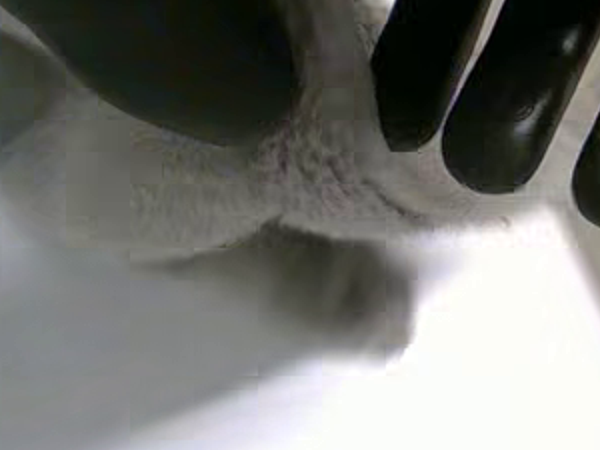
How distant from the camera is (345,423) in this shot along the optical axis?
44.4 centimetres

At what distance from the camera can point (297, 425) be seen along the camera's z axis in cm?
42.4

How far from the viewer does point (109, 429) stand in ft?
1.192

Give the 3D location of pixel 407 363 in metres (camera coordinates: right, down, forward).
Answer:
(0.067, 0.086, 0.488)

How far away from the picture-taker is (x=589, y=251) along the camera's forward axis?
681mm

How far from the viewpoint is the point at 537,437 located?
1.788 feet

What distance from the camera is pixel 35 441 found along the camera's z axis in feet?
1.126

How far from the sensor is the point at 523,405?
0.547 metres

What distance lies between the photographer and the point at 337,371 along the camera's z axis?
0.453 m

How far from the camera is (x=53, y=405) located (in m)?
0.352
